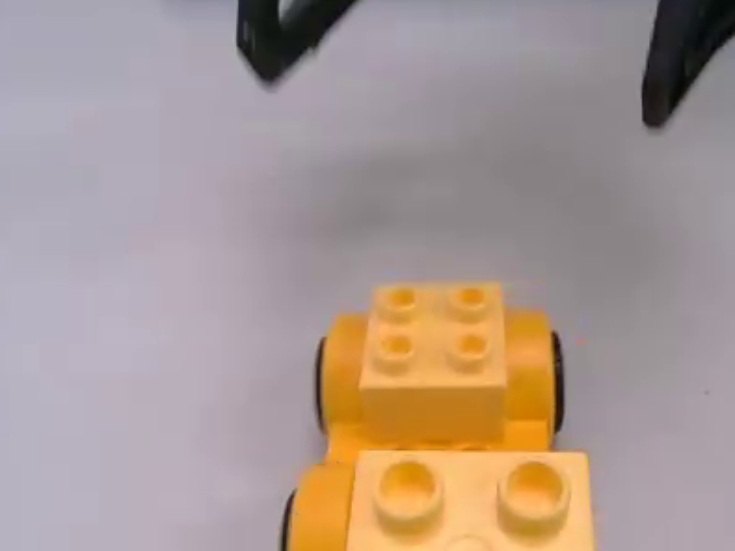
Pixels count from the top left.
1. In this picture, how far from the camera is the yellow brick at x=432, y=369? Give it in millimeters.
Depth: 160 mm.
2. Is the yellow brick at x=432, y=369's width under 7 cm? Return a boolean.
True
